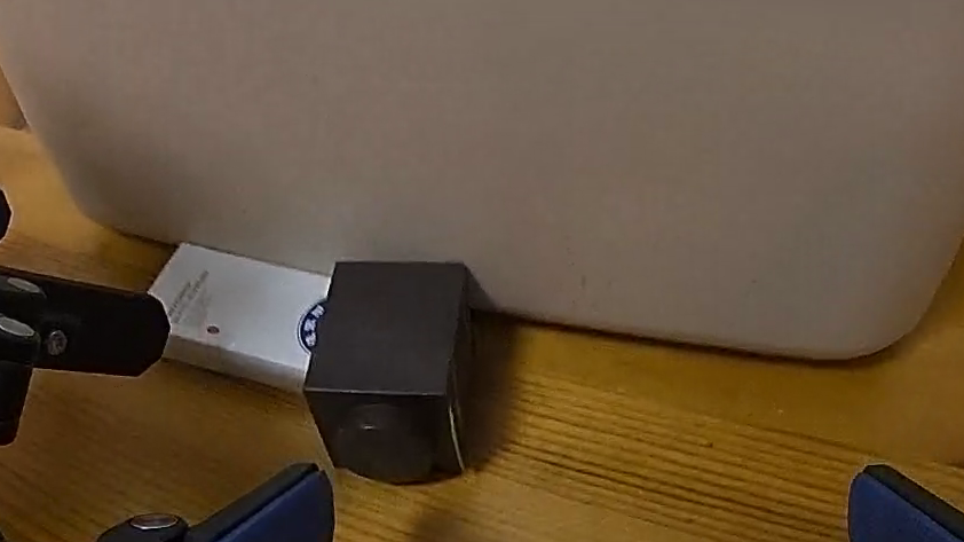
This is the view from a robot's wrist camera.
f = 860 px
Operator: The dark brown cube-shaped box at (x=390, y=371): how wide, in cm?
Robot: 3.5 centimetres
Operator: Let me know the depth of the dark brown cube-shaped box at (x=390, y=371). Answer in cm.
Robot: 17.9 centimetres
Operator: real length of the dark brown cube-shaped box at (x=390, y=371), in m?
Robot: 0.052 metres
